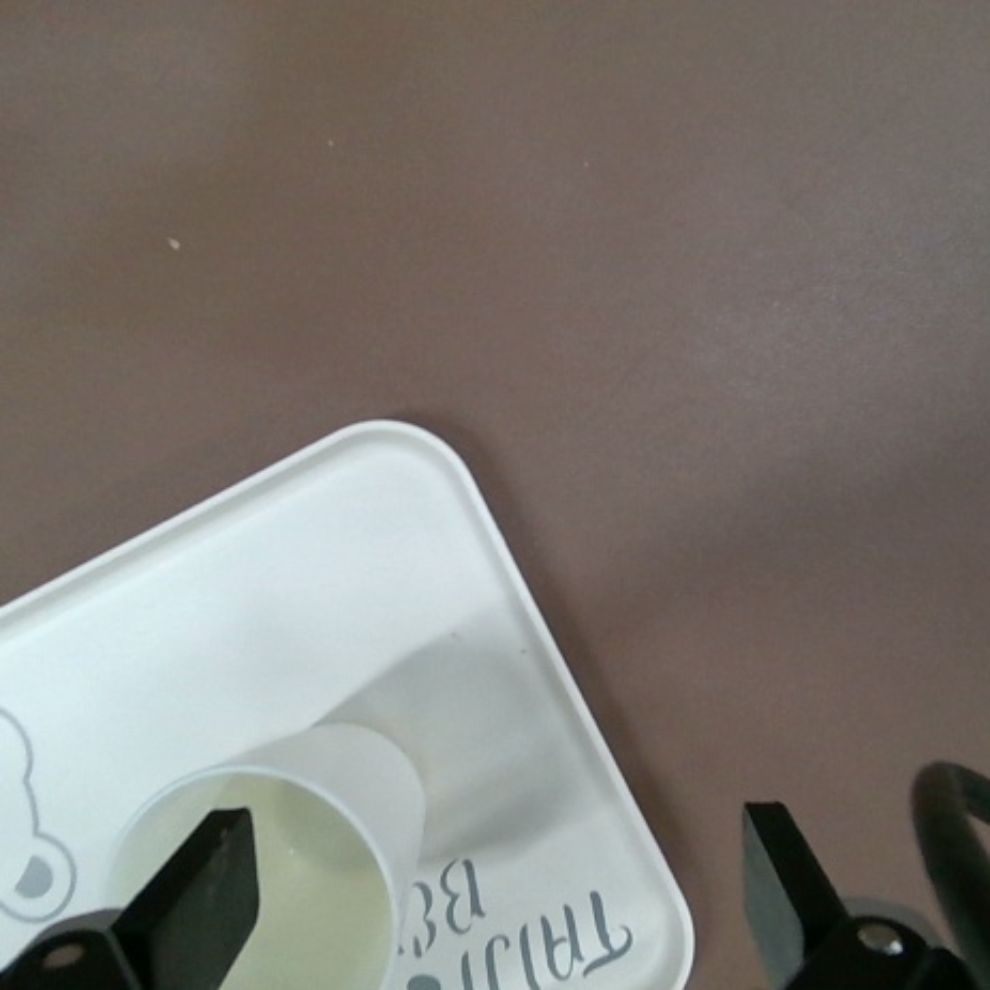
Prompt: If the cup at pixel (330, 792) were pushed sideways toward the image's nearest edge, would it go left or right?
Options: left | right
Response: left

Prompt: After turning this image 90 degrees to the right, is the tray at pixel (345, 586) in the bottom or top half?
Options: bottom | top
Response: top

